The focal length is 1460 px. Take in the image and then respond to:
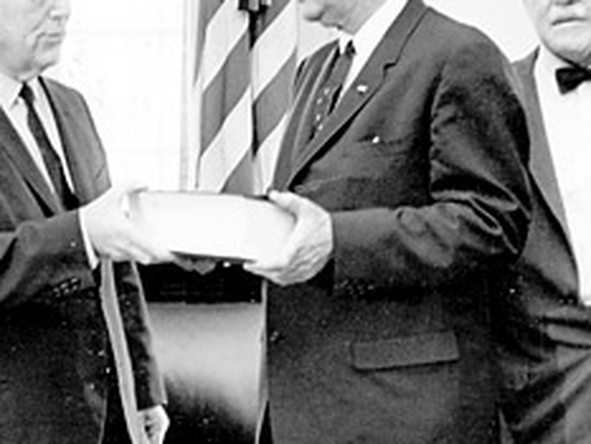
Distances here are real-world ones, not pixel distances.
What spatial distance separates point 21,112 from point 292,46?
0.63 meters

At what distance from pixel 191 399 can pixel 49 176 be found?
87cm

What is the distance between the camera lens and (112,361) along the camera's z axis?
2.76 meters

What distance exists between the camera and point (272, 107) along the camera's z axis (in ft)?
9.62

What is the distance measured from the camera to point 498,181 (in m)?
2.65

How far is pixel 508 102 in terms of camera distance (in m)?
2.71

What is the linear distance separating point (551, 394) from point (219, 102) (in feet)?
2.94

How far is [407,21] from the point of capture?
2699 mm

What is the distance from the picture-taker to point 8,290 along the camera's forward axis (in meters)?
2.48

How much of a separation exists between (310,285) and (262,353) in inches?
12.2

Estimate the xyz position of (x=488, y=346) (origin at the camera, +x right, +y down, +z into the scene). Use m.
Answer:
(0.36, 0.23, 2.79)

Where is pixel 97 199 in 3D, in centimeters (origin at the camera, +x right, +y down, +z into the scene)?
(-35, -4, 255)

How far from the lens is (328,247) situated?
251 cm

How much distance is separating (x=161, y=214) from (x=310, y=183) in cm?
45

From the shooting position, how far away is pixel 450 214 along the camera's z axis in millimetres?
2601

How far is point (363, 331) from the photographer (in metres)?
2.69

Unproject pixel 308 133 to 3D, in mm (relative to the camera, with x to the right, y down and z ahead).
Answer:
(23, -165, 2726)
